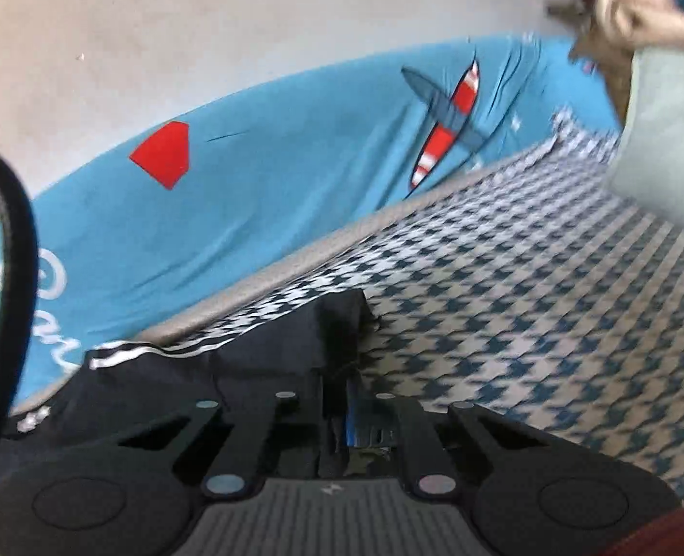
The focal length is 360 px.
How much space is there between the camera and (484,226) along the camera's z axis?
304 mm

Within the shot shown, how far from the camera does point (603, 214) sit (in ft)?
0.908

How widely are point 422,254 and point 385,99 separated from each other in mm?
173

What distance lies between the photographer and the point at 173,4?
0.877 feet

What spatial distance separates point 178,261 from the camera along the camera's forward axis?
0.950 feet

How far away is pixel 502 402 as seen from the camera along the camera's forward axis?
17.7cm

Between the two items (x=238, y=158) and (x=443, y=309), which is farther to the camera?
(x=238, y=158)

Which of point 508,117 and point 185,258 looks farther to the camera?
point 508,117

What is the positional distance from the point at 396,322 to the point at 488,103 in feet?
1.054

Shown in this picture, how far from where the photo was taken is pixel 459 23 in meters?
0.415

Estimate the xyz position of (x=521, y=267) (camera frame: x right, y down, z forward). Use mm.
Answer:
(137, -9, 253)

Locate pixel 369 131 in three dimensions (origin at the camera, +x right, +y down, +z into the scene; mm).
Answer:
(28, -146, 338)

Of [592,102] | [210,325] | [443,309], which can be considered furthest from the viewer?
[592,102]

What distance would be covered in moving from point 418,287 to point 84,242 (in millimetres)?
282

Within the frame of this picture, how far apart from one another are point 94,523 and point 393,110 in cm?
38.5

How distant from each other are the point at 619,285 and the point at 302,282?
0.849ft

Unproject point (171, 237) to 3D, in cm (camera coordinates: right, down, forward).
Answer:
(-14.5, -3.6, 28.4)

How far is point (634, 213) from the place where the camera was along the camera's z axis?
0.265 meters

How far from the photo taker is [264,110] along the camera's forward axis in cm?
30.1

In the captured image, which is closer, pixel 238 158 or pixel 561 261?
pixel 561 261

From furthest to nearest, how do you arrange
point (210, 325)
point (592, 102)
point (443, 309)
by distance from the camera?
point (592, 102), point (210, 325), point (443, 309)

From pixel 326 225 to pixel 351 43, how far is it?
23.7 cm

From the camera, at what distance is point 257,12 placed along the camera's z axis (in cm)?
31.1
